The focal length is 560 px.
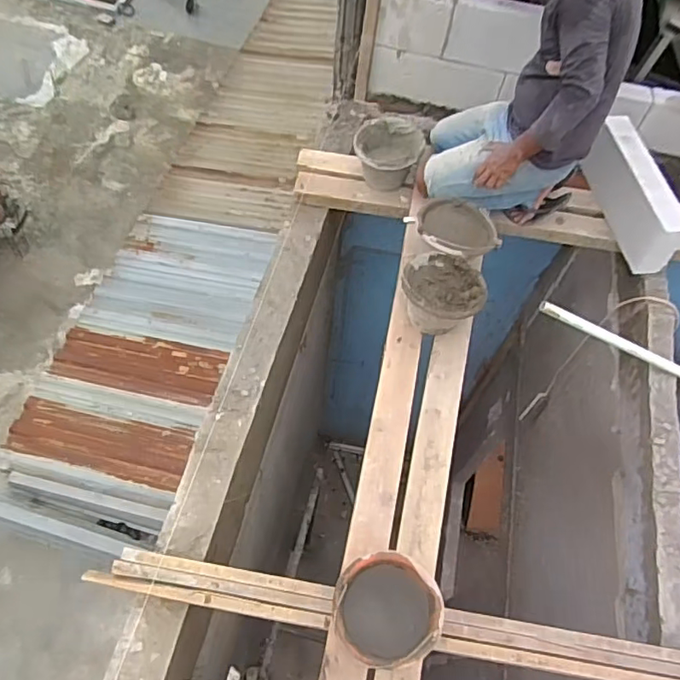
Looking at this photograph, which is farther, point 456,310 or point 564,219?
point 564,219

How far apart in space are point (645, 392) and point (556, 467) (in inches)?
25.21

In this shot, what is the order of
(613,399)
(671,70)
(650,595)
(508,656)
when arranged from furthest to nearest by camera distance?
1. (671,70)
2. (613,399)
3. (650,595)
4. (508,656)

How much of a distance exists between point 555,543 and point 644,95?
5.786 ft

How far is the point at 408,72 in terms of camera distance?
7.914 ft

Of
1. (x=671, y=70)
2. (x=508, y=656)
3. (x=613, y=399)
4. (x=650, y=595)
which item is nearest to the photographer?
(x=508, y=656)

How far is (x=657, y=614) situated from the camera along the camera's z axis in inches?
57.78

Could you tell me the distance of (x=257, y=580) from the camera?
135.4 cm

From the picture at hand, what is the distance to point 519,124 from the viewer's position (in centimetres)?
189.1

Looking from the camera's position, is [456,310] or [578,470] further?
[578,470]

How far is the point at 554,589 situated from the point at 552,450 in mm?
609

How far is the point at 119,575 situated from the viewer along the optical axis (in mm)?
1317

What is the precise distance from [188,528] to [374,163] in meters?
1.38

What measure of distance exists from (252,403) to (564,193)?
131.3 cm

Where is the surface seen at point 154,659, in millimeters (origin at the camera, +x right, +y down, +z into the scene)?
(-463, 794, 1257)

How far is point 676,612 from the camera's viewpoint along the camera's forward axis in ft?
4.74

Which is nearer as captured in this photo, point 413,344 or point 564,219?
point 413,344

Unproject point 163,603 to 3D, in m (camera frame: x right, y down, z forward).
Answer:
(-0.459, 0.683, 1.332)

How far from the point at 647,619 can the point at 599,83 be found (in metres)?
1.46

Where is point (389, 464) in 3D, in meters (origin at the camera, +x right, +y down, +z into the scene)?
(0.135, 0.350, 1.505)

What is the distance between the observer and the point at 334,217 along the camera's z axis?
92.97 inches

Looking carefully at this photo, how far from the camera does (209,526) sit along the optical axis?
4.811ft

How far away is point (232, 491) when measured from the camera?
1.56 m
